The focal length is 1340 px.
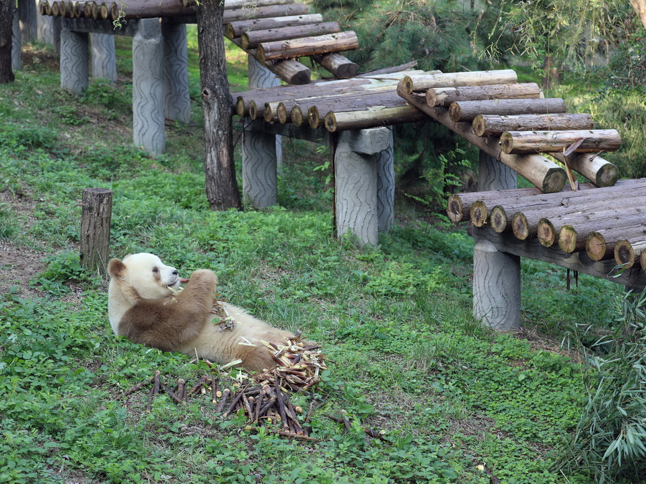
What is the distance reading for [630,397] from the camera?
26.4 feet

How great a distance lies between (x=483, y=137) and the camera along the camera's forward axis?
13714 millimetres

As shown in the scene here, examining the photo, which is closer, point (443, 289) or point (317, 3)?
point (443, 289)

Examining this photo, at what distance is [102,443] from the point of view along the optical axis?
24.6ft

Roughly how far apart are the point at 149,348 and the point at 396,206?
43.4 ft

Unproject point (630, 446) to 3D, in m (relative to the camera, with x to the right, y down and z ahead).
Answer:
(1.79, 1.19, 7.80)

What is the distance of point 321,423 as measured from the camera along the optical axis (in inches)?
342

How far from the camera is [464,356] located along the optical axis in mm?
11213

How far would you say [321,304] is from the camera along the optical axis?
12742 mm

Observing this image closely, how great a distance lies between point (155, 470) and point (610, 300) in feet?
31.7

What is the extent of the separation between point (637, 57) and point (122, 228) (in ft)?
34.0

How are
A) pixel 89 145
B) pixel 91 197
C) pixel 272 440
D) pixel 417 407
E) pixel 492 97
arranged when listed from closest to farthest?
1. pixel 272 440
2. pixel 417 407
3. pixel 91 197
4. pixel 492 97
5. pixel 89 145

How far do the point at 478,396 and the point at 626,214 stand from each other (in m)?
1.95

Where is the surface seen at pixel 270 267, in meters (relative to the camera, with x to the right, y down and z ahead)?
(-0.55, 0.27, 14.01)

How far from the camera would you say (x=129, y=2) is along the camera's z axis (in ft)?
66.9

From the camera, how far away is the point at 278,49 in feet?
62.3

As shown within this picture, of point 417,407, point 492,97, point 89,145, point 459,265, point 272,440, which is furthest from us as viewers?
point 89,145

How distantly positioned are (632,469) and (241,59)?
33.5m

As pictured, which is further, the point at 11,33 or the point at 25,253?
the point at 11,33

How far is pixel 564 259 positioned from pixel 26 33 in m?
24.3

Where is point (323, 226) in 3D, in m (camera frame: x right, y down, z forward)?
(0.00, -0.18, 15.96)

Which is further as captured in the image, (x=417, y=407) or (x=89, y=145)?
(x=89, y=145)

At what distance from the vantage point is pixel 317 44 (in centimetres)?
1947
